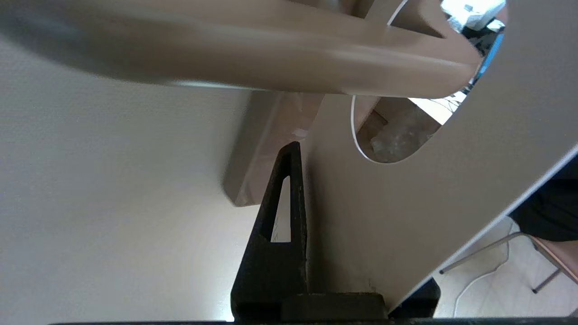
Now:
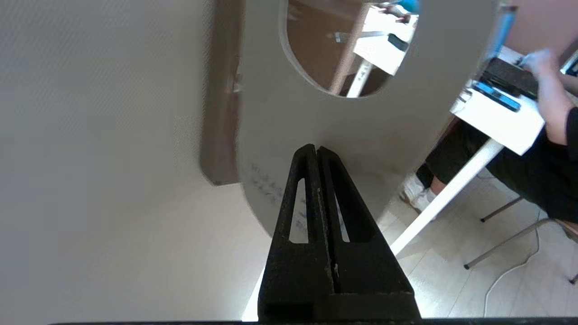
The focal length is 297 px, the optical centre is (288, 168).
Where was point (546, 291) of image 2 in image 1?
[510, 298]
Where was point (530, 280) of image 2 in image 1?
[498, 287]
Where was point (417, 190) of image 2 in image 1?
hidden
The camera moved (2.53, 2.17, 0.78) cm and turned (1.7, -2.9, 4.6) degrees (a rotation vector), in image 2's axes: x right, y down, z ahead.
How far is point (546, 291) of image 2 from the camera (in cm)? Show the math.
In image 1: (510, 298)
Lens distortion: small
Without the rotation = (510, 298) rotated by (-1.7, 2.9, -4.6) degrees = (548, 294)
Disparity in y = 294 - 291 = 3 px, too small to triangulate
Depth by eye ~ 141.7 cm
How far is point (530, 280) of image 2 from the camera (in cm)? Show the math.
In image 1: (498, 287)
Lens distortion: small
Without the rotation = (498, 287) rotated by (-1.7, 2.9, -4.6) degrees = (534, 283)
Disparity in x = 534 - 530 = 4 px, too small to triangulate
Depth by eye ~ 143.7 cm
